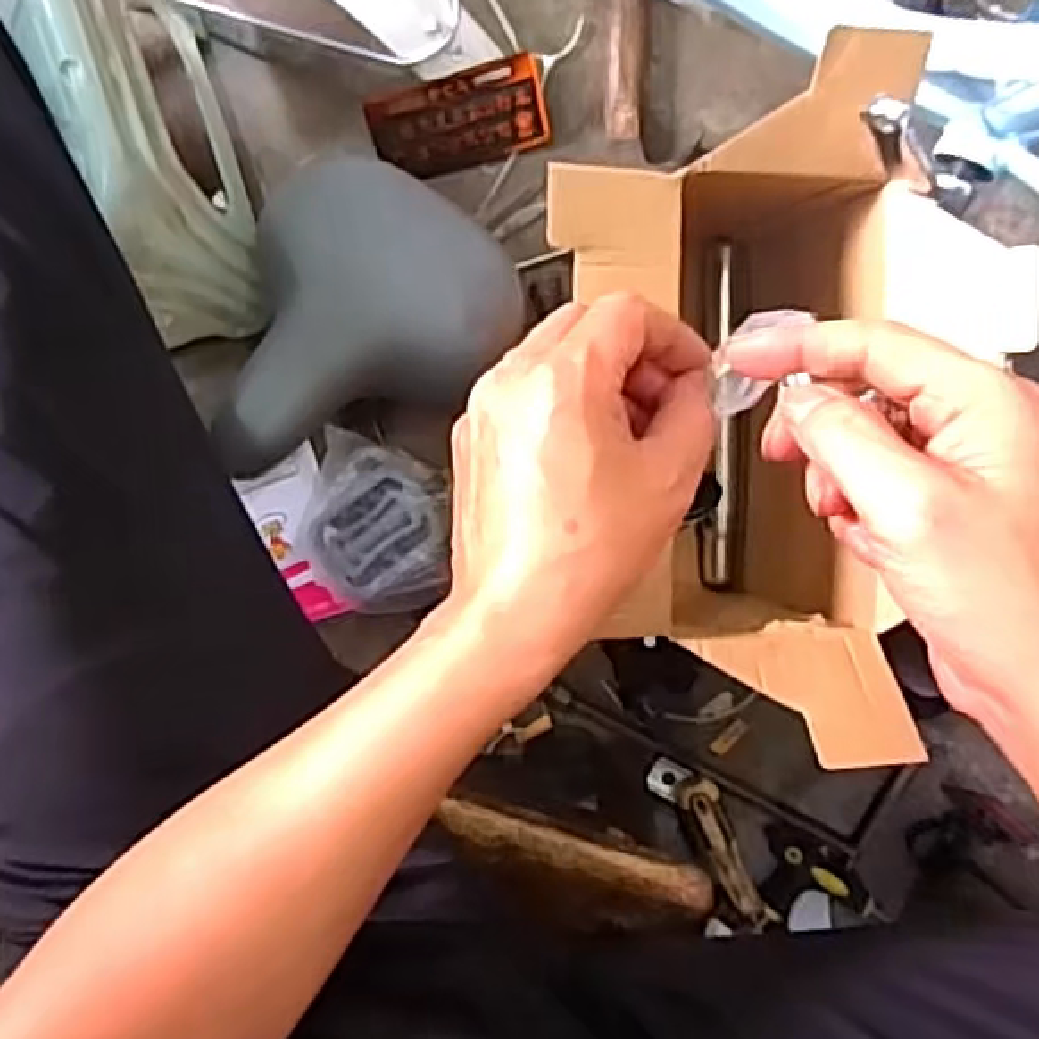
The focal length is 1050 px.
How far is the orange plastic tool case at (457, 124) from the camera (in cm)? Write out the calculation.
Endpoints: (373, 147), (545, 94)
Actual size ≈ 13.5 cm
Size in the image = √((545 − 373)² + (147 − 94)²) = 180 px
Distance from the camera = focal length × actual size / size in the image = 1050 × 13.5 / 180 = 78.8 cm
